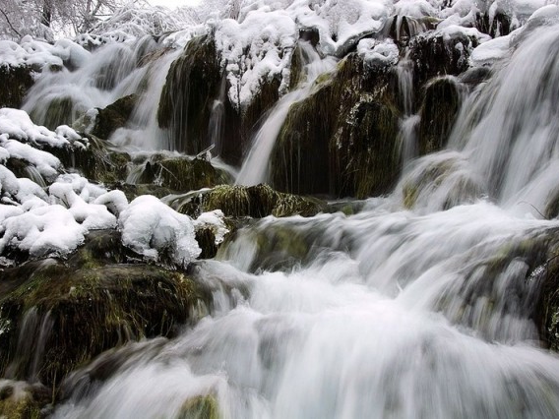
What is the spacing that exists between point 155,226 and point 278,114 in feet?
12.9

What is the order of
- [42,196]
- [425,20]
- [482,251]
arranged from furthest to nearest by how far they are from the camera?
[425,20], [42,196], [482,251]

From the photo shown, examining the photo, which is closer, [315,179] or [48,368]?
[48,368]

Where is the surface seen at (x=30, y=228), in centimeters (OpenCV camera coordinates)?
(-201, 15, 411)

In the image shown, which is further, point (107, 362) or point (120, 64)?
point (120, 64)

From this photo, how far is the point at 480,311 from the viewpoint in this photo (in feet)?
10.7

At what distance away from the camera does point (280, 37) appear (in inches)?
342

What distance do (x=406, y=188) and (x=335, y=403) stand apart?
3.58 metres

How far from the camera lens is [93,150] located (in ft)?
23.0

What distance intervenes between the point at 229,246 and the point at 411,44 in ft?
13.6

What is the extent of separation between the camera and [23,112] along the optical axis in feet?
21.3

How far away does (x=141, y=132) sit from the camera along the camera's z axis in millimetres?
9280

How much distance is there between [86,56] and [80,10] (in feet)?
12.0

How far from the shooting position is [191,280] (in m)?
4.04

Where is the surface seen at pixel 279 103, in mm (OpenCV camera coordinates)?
(7, -1635, 7958)

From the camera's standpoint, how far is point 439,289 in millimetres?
3635

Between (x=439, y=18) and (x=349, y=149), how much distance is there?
3.63 meters

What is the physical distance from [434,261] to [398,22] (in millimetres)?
5220

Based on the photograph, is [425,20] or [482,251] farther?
[425,20]

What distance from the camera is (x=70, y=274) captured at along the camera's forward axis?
363 centimetres

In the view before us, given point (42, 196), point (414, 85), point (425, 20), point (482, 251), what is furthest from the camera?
point (425, 20)

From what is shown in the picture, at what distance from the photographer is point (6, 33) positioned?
13118 mm

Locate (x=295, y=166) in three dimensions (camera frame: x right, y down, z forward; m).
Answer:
(0.23, -0.59, 7.16)
